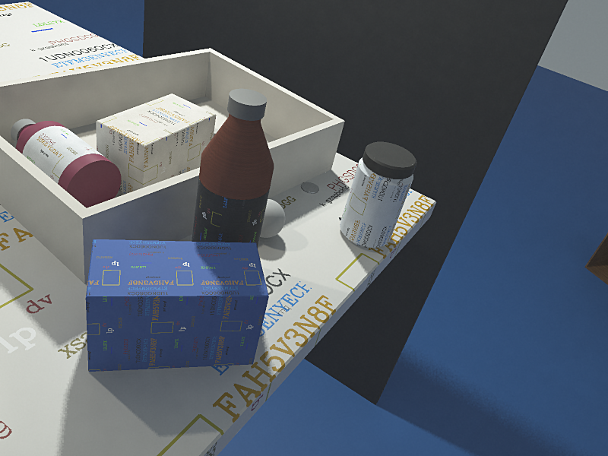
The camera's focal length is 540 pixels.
**what is distance of the coin at pixel x=310, y=188 to the camera
Use cm. Return JSON.**
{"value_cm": 70.5}

**How far does the camera sit from pixel x=527, y=372? Use cm. Return JSON.**
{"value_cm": 165.4}

**At what distance from the camera does the jar at pixel x=378, y=194 appear? Use cm. Return JSON.**
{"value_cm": 58.1}

**Check whether the distance from the camera to the box at pixel x=155, y=140 exceeds 40 centimetres. Return JSON.**
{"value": true}

**Straight-line distance, the jar at pixel x=378, y=194 to the coin at pixel x=310, y=188? Use cm. Return JSON.**
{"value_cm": 14.4}

**what is distance of pixel x=245, y=191 to the camera
Use cm. Return JSON.**
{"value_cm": 44.7}

**Looking at this photo, what's the depth of pixel x=409, y=352? Use cm. Return JSON.**
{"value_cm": 161.7}

